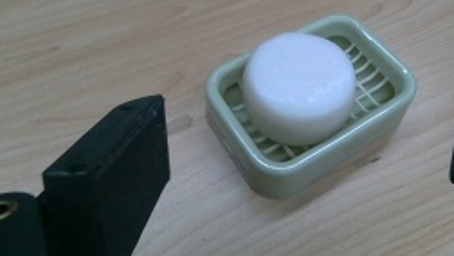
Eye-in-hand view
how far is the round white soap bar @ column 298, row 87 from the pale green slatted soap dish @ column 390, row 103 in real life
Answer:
6.3 cm.
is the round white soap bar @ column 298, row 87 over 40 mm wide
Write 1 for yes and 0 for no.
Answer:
1
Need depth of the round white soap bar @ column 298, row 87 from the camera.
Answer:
21.3 cm.
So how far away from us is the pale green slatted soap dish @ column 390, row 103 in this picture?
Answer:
23.7 cm.
